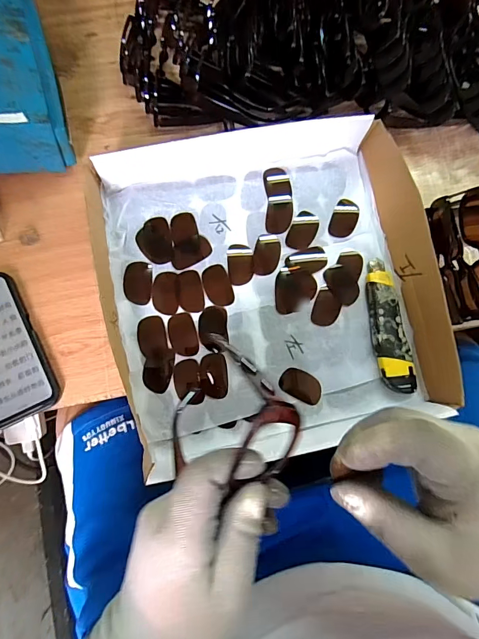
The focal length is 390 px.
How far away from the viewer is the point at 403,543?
0.20 metres

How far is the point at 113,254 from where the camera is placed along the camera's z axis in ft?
1.45

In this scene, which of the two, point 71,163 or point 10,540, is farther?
point 10,540

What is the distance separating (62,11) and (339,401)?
61.4 centimetres

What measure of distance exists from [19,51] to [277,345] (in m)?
0.41

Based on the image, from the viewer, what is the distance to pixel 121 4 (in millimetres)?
521

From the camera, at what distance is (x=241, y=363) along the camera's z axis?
44.5cm

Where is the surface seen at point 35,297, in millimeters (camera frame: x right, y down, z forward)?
(-242, -26, 458)

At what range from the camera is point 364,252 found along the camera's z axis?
47.3cm

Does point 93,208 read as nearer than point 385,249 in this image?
Yes

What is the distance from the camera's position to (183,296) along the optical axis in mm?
449

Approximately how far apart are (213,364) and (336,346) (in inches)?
5.67

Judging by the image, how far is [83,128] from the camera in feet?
1.61

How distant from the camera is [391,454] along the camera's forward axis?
0.20 m

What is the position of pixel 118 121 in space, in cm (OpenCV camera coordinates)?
(-15.4, -25.3, 49.4)

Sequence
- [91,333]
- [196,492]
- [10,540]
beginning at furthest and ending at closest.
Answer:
[10,540], [91,333], [196,492]

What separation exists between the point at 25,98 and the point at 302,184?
12.36 inches

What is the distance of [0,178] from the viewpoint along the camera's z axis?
474mm

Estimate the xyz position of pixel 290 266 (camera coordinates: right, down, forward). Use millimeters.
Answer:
(62, -64, 470)

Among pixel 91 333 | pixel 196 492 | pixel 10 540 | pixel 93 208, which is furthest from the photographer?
pixel 10 540

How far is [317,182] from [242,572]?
1.390ft

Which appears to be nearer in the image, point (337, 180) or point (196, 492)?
point (196, 492)

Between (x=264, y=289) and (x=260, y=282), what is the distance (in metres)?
0.01
